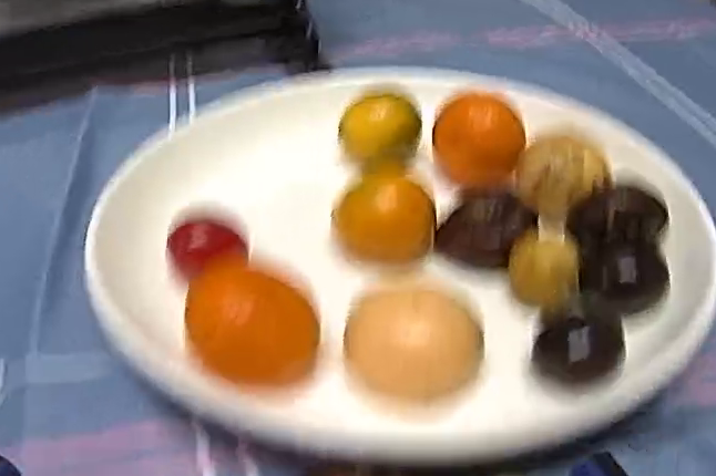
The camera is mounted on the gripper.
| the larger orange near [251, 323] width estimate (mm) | 43 |
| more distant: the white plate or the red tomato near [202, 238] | white plate |
